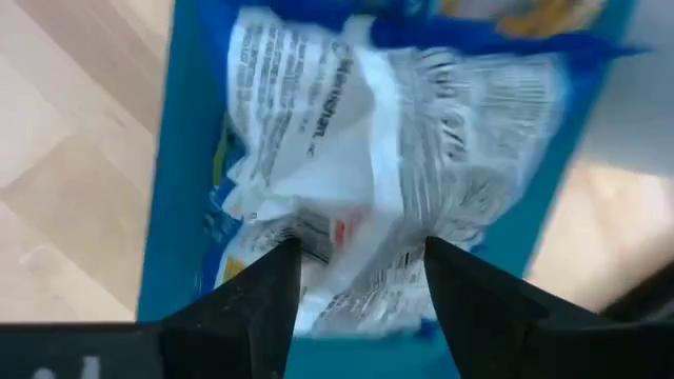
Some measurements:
What distance is the crumpled blue packet at pixel (369, 137) from the camera at? Answer: 8.9 cm
What distance is the point at (100, 116) from the camera at? Answer: 14.5 cm
What distance is the point at (102, 307) from the camera at? Answer: 16.6 cm
What distance is the point at (384, 84) from the camera at? Answer: 8.9 cm
What distance is the point at (257, 236) from the camera at? Answer: 10.2 cm
What distance is the point at (292, 265) from the camera at? Answer: 8.9 cm
What's the depth of the point at (470, 139) in this frame? Answer: 9.5 cm
